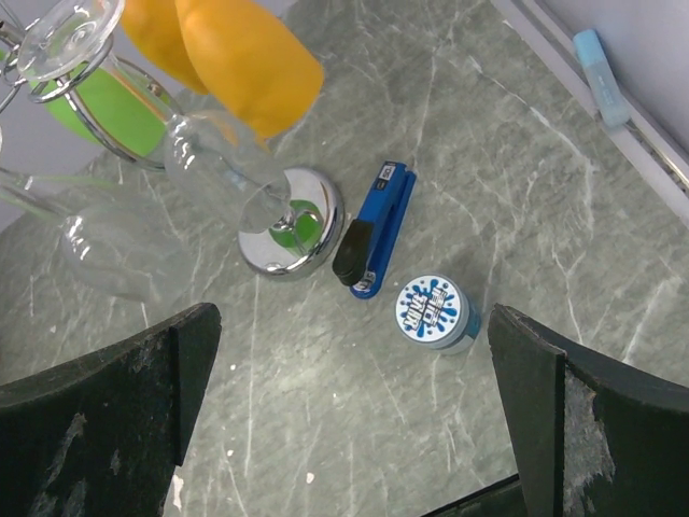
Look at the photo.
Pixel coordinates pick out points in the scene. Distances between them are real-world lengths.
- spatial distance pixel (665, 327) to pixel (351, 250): 0.286 meters.
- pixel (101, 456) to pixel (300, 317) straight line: 0.451 meters.
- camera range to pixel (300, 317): 0.540 meters.
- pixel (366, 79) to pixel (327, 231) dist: 0.217 meters.
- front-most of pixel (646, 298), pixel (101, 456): Pixel (101, 456).
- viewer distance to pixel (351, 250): 0.469 meters.
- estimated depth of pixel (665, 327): 0.373 meters.
